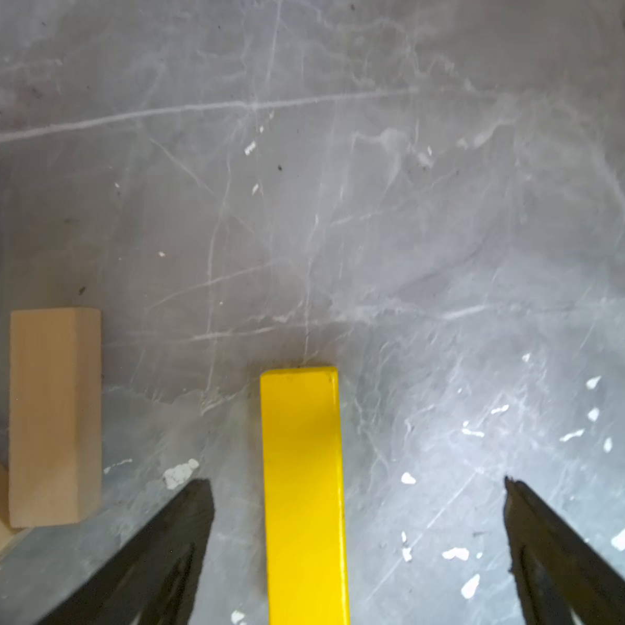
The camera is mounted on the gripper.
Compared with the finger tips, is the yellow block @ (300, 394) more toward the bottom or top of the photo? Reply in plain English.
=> The yellow block @ (300, 394) is nearer the top of the photo than the finger tips.
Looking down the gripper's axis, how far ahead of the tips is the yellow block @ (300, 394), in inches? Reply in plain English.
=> Around 1.6 in to go.
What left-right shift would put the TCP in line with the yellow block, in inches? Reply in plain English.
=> Should be 0.7 in left.
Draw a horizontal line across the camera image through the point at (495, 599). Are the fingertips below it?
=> No.
